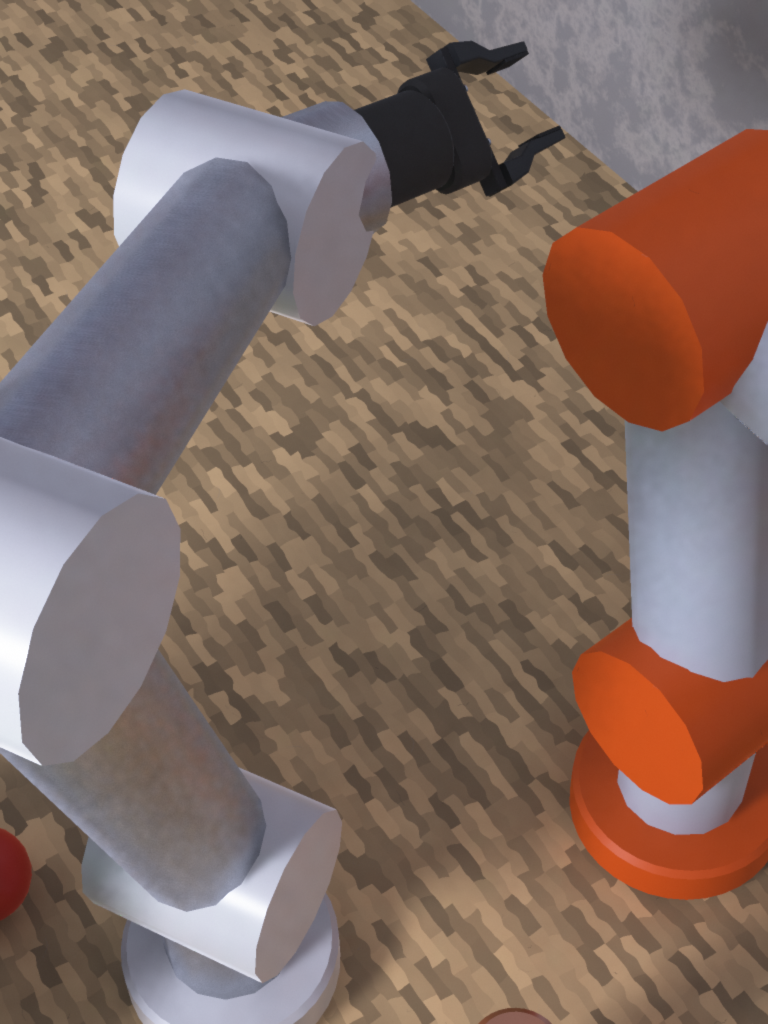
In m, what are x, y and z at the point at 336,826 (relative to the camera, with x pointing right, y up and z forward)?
(-0.027, -0.181, 0.951)

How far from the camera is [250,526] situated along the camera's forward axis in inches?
50.75

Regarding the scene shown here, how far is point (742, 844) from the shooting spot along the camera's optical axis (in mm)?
1061

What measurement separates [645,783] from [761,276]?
36.6cm

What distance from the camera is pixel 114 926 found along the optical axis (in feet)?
3.506

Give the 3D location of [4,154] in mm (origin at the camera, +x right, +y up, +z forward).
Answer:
(-368, 347, 1604)

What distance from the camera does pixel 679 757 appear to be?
0.955 meters

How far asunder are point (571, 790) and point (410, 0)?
0.995 meters

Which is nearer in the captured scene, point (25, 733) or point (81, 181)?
point (25, 733)

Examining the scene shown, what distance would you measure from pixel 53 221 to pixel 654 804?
82.0cm

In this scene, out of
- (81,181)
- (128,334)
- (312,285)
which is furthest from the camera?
(81,181)

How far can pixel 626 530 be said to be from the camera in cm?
128.1

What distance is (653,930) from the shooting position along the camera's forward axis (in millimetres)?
1061

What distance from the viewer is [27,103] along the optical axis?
1.658m

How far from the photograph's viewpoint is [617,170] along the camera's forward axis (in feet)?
5.139

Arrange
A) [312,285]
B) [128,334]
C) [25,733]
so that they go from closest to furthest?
[25,733]
[128,334]
[312,285]

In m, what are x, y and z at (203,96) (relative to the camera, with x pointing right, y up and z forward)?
(-0.100, 0.230, 0.916)

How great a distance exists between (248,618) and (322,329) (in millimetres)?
317

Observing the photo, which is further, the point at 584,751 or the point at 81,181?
the point at 81,181

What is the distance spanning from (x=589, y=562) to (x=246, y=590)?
0.262m

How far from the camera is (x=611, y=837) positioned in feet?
3.498

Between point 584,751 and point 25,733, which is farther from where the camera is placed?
point 584,751

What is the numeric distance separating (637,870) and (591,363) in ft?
1.276
